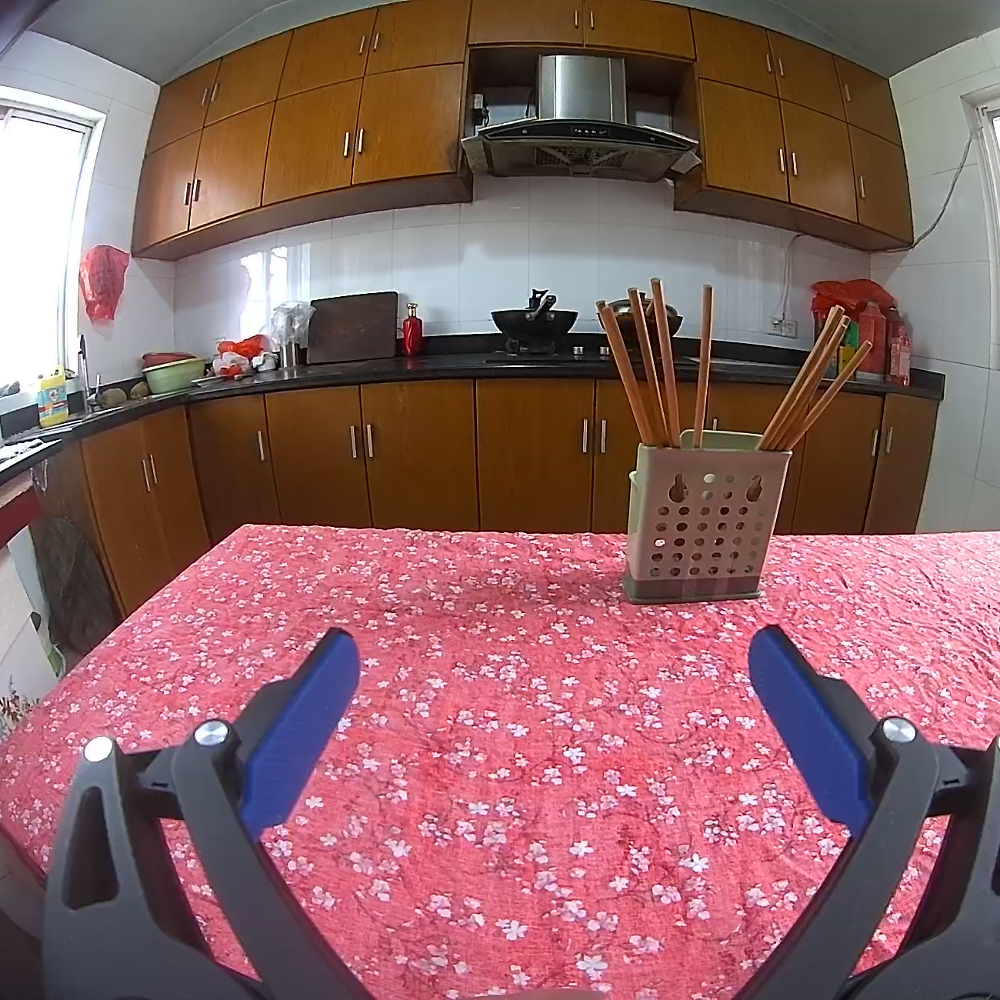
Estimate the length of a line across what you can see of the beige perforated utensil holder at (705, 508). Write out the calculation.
Actual size: about 15.3 cm
Opposite edges: (700, 601), (713, 431)
Size in pixels = sqrt((713 - 700)^2 + (601 - 431)^2) = 170 px
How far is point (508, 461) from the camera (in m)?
1.505
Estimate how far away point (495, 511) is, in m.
1.561
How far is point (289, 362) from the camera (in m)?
1.767
